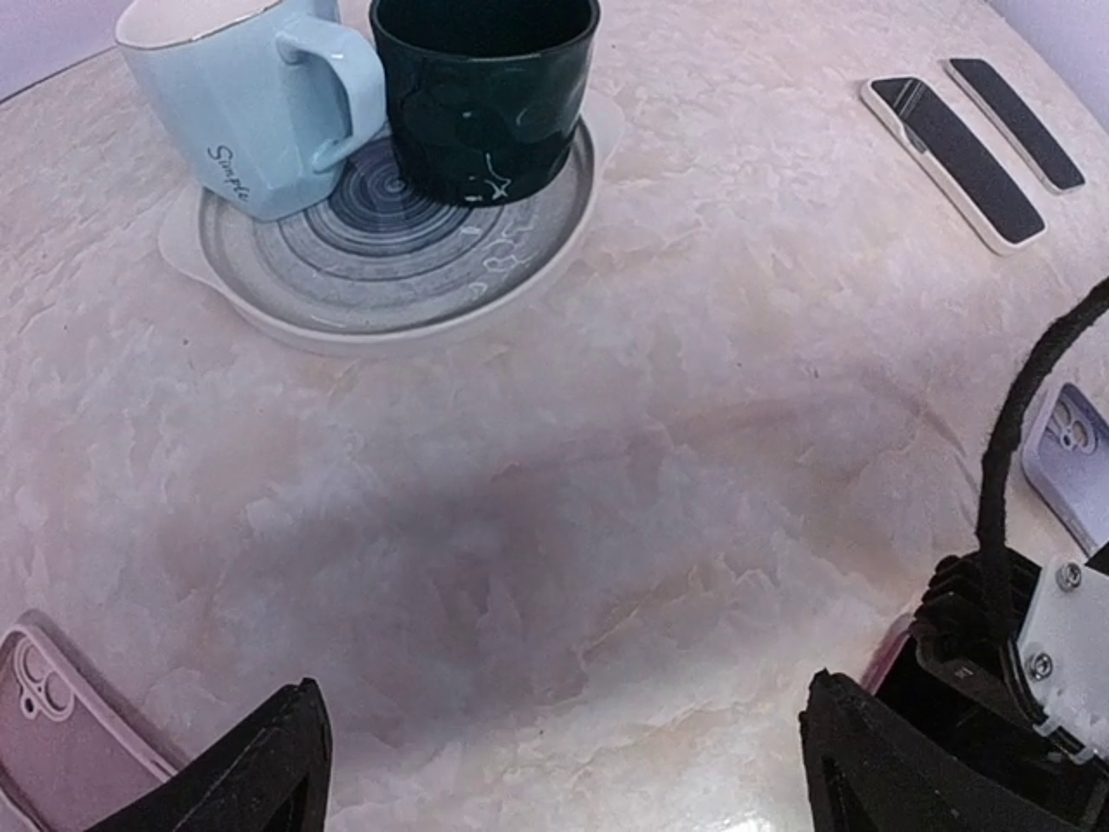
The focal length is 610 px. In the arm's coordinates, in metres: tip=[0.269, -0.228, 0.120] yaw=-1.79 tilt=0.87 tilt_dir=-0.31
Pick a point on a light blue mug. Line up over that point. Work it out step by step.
Light blue mug: pixel (267, 91)
Where the gripper would land: (532, 694)
Gap right in the image: about -0.097 m
Gap up in the image: about 0.185 m
Image right, in the arm's axes = (cos(yaw), sin(yaw)) = (cos(-1.79), sin(-1.79)) = (-0.217, -0.976)
Image up, in the arm's axes = (-sin(yaw), cos(yaw)) = (0.976, -0.217)
Move = gap right * image right + gap up * image up = -0.097 * (-0.217, -0.976) + 0.185 * (0.976, -0.217) = (0.202, 0.055) m
Target = tip + move = (0.269, -0.228) + (0.202, 0.055) = (0.471, -0.173) m
Distance to move = sqrt(0.202^2 + 0.055^2) = 0.209 m
Already lined up (within 0.02 m)? 0.209 >= 0.02, so no
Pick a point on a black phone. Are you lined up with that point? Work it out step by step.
Black phone: pixel (907, 104)
Where the gripper would land: (532, 694)
Gap right in the image: about 0.252 m
Gap up in the image: about 0.328 m
Image right, in the arm's axes = (cos(yaw), sin(yaw)) = (cos(-1.79), sin(-1.79)) = (-0.217, -0.976)
Image up, in the arm's axes = (-sin(yaw), cos(yaw)) = (0.976, -0.217)
Move = gap right * image right + gap up * image up = 0.252 * (-0.217, -0.976) + 0.328 * (0.976, -0.217) = (0.265, -0.317) m
Target = tip + move = (0.269, -0.228) + (0.265, -0.317) = (0.534, -0.545) m
Distance to move = sqrt(0.265^2 + (-0.317)^2) = 0.413 m
Lined up (within 0.02 m)? 0.413 >= 0.02, so no
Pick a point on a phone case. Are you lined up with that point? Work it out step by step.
Phone case: pixel (1064, 458)
Where the gripper would land: (532, 694)
Gap right in the image: about 0.286 m
Gap up in the image: about 0.082 m
Image right, in the arm's axes = (cos(yaw), sin(yaw)) = (cos(-1.79), sin(-1.79)) = (-0.217, -0.976)
Image up, in the arm's axes = (-sin(yaw), cos(yaw)) = (0.976, -0.217)
Move = gap right * image right + gap up * image up = 0.286 * (-0.217, -0.976) + 0.082 * (0.976, -0.217) = (0.018, -0.297) m
Target = tip + move = (0.269, -0.228) + (0.018, -0.297) = (0.287, -0.525) m
Distance to move = sqrt(0.018^2 + (-0.297)^2) = 0.298 m
Lined up (within 0.02 m)? 0.298 >= 0.02, so no
